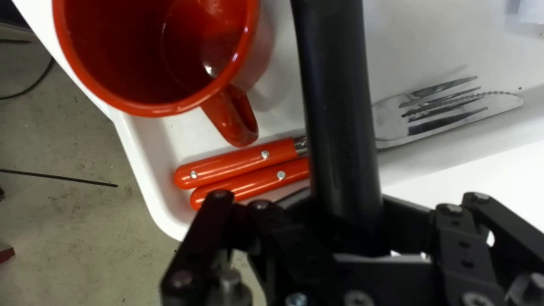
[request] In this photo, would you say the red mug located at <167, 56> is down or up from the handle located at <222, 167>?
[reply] up
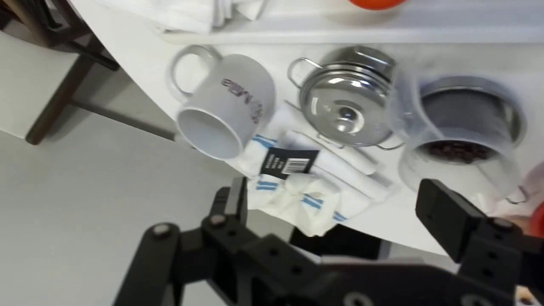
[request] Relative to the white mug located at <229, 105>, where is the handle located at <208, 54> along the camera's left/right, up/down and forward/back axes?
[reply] left by 29 millimeters, up by 63 millimeters, forward by 40 millimeters
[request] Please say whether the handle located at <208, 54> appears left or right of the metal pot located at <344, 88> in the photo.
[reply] left
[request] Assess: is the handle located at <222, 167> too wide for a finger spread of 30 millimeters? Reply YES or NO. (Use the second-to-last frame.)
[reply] NO
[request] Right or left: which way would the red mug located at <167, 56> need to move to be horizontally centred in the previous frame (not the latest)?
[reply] right
